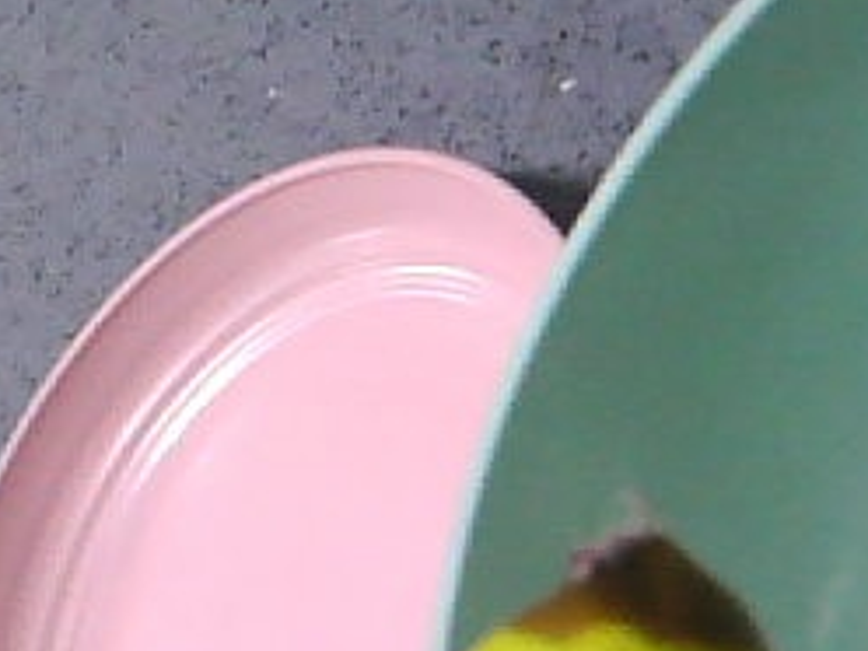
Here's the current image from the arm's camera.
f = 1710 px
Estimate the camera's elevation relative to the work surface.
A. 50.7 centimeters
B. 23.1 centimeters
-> B
